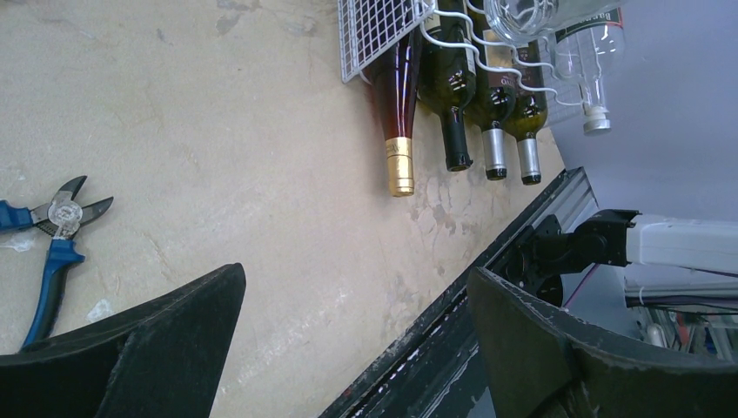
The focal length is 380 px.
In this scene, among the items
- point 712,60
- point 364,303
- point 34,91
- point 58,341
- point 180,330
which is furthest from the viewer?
point 712,60

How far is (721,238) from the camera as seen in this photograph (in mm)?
422

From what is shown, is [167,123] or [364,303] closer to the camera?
[167,123]

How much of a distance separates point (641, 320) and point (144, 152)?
99.3cm

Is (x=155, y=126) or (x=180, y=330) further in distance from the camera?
(x=155, y=126)

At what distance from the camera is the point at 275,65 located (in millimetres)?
391

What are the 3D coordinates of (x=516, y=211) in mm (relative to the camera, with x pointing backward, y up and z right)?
(-622, -1, 237)

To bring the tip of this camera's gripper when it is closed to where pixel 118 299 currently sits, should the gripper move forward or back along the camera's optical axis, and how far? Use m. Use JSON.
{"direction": "forward", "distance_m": 0.124}

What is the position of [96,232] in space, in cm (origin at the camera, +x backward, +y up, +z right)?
(-27.1, -1.6, -20.3)

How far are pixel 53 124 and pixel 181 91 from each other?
96mm

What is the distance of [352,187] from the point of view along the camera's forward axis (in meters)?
0.42

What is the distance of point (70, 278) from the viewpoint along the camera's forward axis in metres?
0.26

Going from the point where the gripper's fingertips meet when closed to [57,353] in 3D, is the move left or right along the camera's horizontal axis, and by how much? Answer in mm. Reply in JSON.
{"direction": "left", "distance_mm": 49}

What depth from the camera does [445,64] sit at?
46.5 cm

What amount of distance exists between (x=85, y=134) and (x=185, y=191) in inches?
3.13

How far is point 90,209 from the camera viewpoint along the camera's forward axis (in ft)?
0.85

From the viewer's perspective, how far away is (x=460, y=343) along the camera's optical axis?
476mm

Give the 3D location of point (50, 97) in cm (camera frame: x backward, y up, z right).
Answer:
(-27.0, 8.2, -23.5)

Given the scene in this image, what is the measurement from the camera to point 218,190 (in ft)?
1.09

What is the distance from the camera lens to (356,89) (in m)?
0.46

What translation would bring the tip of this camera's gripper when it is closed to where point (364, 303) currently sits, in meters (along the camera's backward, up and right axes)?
(-0.255, -0.075, -0.003)

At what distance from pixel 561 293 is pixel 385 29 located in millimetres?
519

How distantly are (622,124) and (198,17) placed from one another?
2.414 feet

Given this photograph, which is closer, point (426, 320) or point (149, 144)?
point (149, 144)

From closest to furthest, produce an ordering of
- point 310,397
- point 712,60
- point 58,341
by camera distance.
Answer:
point 58,341 → point 310,397 → point 712,60

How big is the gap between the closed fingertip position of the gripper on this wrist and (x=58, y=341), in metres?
0.09

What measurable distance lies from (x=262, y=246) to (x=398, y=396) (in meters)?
0.22
